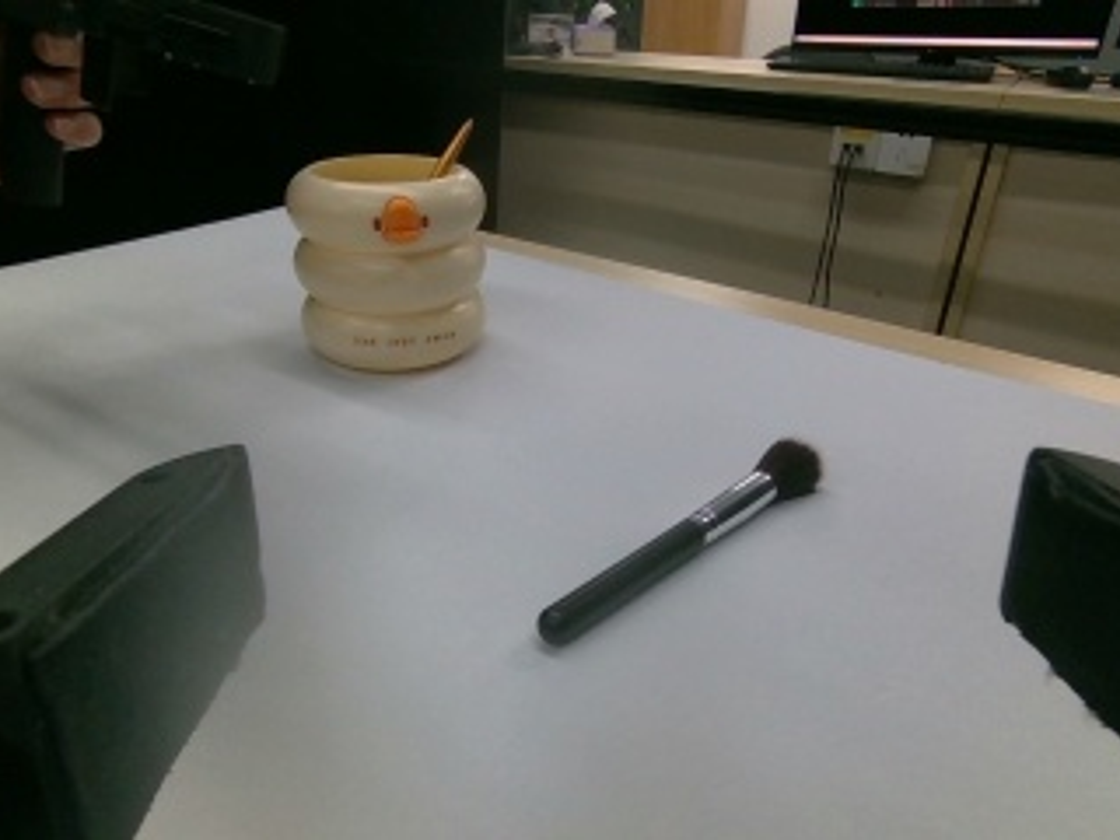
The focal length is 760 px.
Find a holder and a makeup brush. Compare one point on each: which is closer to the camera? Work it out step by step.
Holder: pixel (390, 264), depth ≈ 37.5 cm
Makeup brush: pixel (677, 540), depth ≈ 27.0 cm
Compare the depths: 27.0 < 37.5
Closer: makeup brush
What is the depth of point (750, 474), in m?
0.310
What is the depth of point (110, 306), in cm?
48.3
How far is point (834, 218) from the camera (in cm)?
147.9
